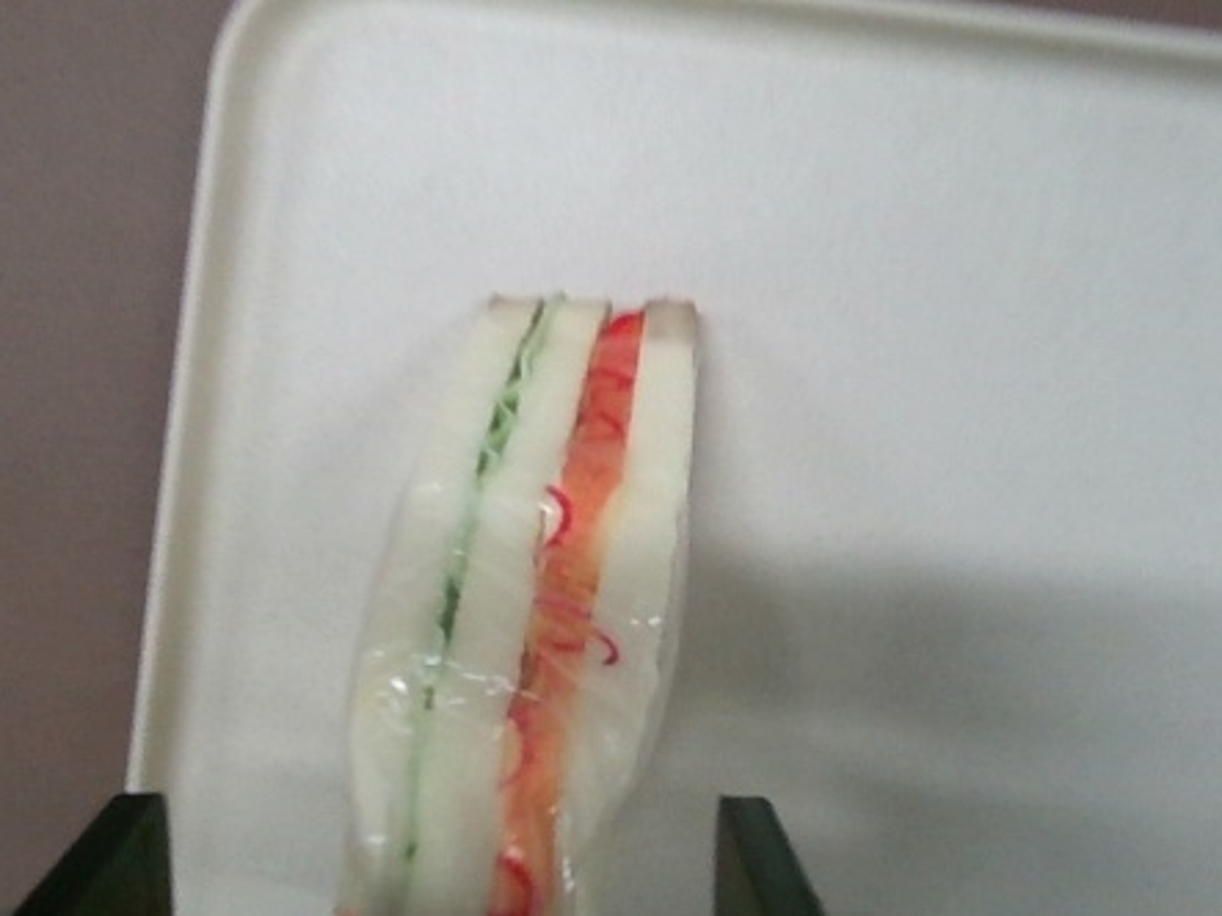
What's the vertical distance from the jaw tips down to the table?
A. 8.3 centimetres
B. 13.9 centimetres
A. 8.3 centimetres
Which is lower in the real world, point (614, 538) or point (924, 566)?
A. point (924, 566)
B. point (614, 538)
A. point (924, 566)
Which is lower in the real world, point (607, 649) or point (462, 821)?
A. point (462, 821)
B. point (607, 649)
B. point (607, 649)
